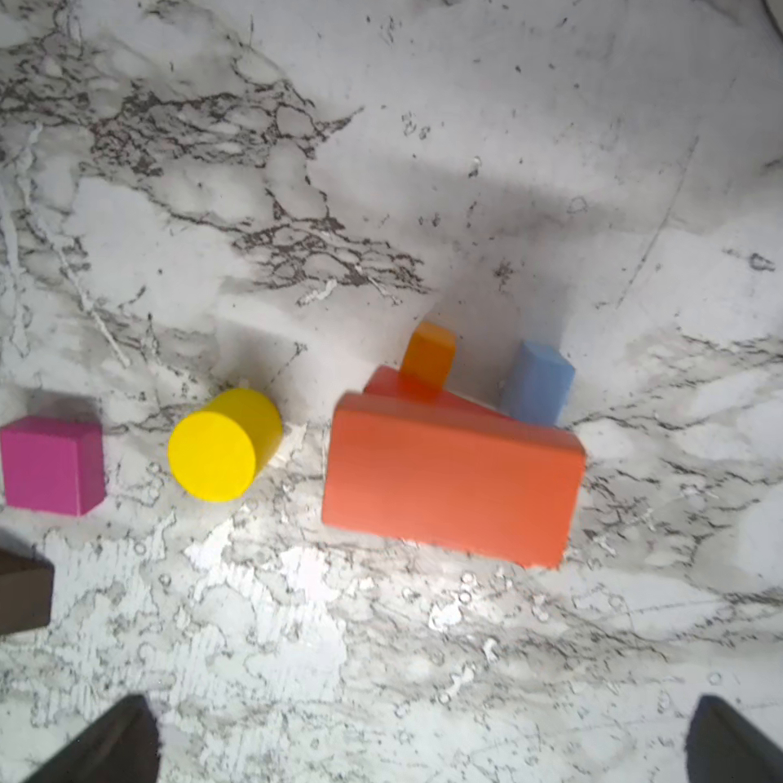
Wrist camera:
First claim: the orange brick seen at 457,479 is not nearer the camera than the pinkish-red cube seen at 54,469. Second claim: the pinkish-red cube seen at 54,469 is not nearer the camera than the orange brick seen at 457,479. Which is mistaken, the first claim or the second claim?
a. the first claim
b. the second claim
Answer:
a.
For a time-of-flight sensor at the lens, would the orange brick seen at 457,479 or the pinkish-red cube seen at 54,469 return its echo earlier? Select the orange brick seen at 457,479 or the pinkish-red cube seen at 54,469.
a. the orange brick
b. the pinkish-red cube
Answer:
a.
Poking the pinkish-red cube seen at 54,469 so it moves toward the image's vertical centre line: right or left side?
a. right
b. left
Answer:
b.
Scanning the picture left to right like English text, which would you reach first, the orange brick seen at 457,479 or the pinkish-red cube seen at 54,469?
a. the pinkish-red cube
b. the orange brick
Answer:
a.
